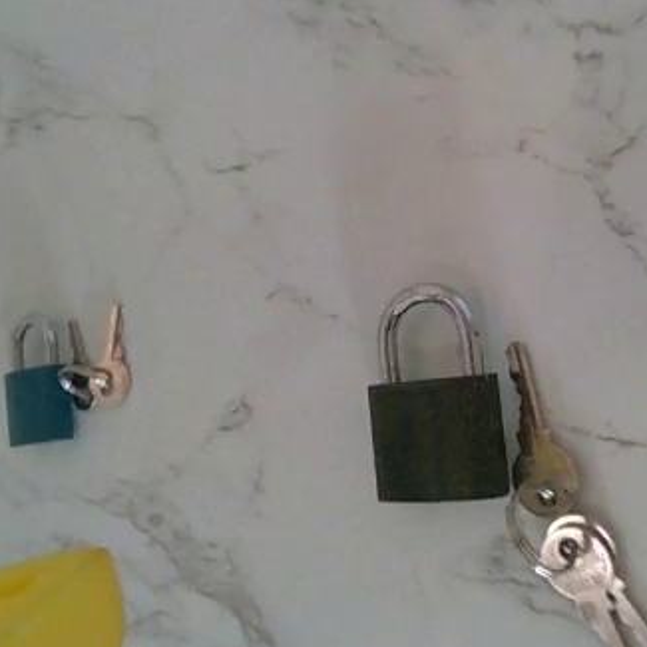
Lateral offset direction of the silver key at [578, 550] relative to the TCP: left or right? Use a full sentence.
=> Relative to my fingers, the silver key at [578, 550] is on my right.
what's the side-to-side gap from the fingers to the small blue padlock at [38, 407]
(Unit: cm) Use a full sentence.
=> To be in line with the small blue padlock at [38, 407], the fingertips should slide 11.9 centimeters to the left.
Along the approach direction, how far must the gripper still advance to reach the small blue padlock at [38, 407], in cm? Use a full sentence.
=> Along where the gripper points, the separation between its tips and the small blue padlock at [38, 407] is 13.8 centimeters.
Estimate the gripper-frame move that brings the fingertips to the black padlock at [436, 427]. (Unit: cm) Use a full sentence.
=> Measured from the fingertips in the tool frame, the black padlock at [436, 427] lies 0.5 centimeters to the right, 3.1 centimeters down and 8.0 centimeters forward.
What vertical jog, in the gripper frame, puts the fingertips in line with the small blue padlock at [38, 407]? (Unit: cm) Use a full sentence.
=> The up/down offset of the small blue padlock at [38, 407] from the tool axis, in the gripper's frame, is 6.5 centimeters down.
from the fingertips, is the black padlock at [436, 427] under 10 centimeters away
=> Yep.
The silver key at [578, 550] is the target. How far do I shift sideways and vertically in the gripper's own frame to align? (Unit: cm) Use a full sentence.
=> Aligning the claw with the silver key at [578, 550] in the gripper's frame takes 3.7 centimeters to the right and 5.3 centimeters down.
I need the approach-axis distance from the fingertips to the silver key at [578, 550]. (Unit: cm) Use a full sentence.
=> Moving straight along its axis, the tool tip reaches the level of the silver key at [578, 550] after 6.4 centimeters.
